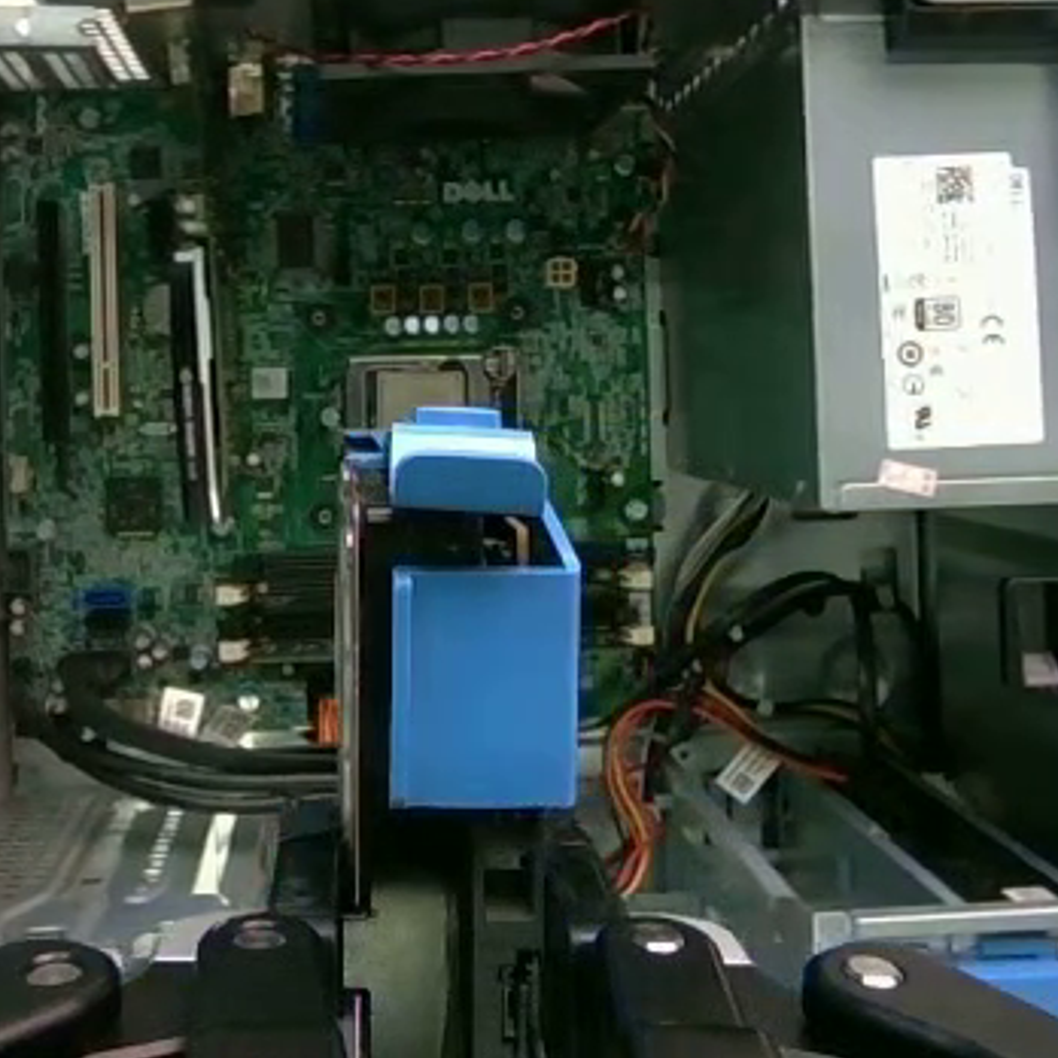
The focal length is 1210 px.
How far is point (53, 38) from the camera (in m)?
0.350
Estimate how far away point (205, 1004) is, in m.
0.098
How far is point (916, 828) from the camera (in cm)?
38.2
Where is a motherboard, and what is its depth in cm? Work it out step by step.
Pixel: (439, 269)
Edges: (4, 399), (652, 399)
Apparent size = 652 - 4 = 648 px
True size ≈ 24.4 cm
Depth = focal length * true size / apparent size = 1210 * 24.4 / 648 = 45.6 cm
